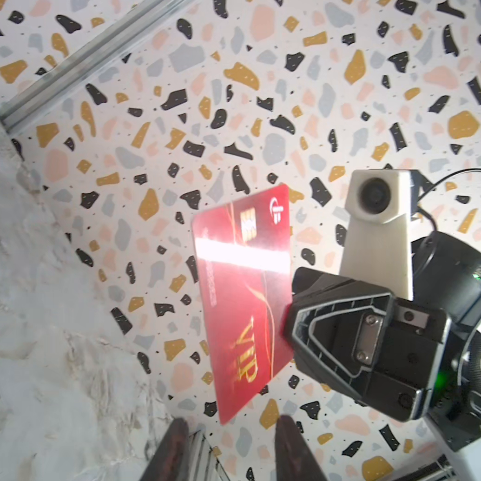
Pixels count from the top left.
The physical length of the red VIP credit card comes to roughly 84 millimetres.
The camera depth at the red VIP credit card is 123 millimetres.
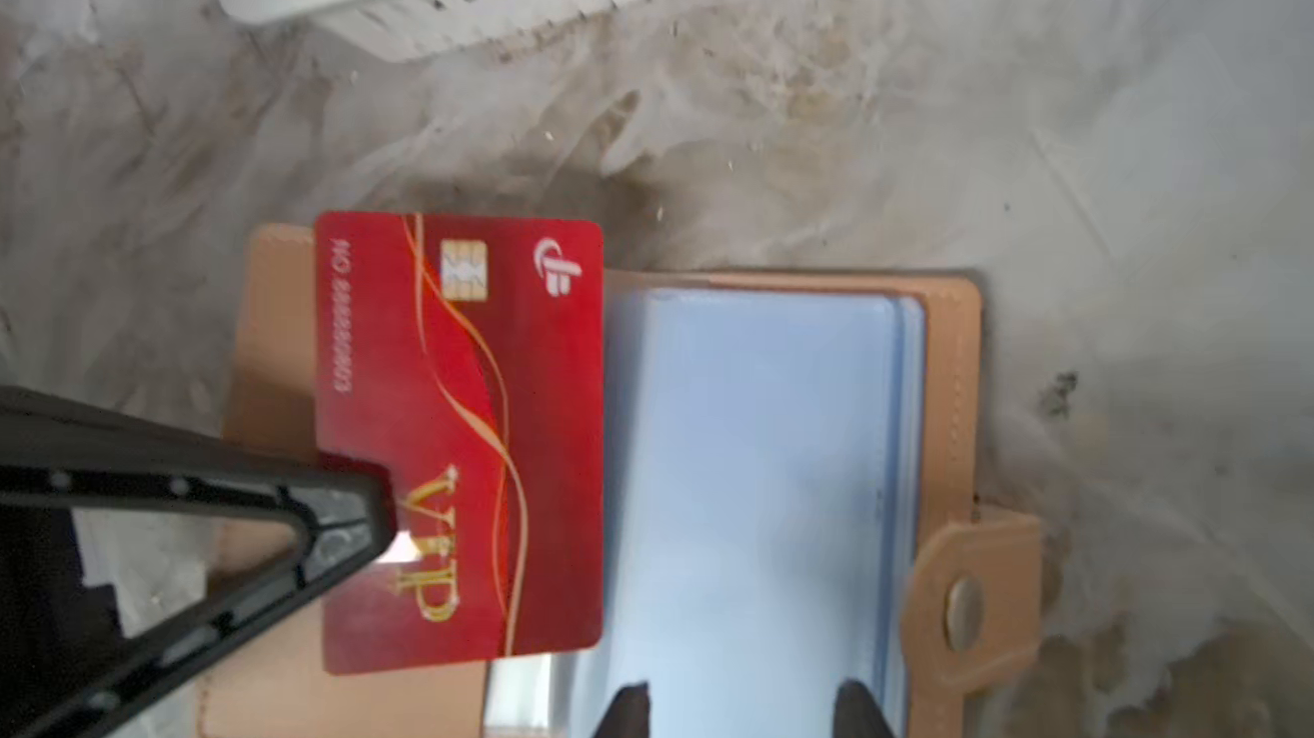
The camera depth at the tan card holder is 145 millimetres.
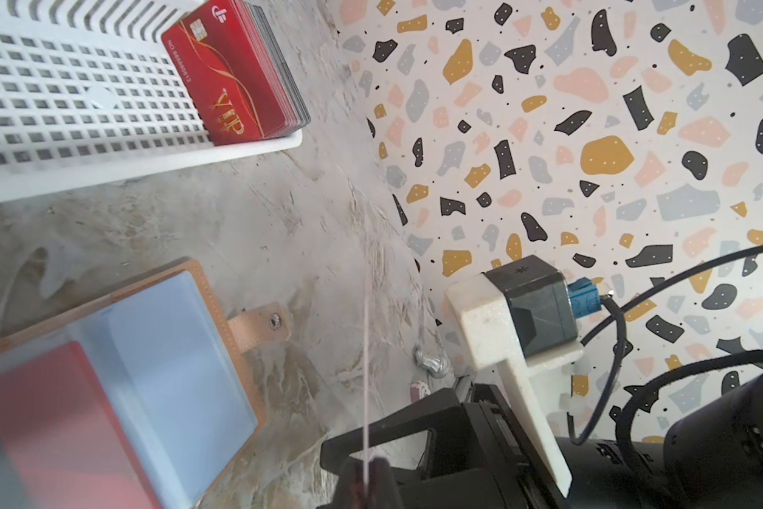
The camera depth at the red VIP credit card at <223, 48> is 274 millimetres.
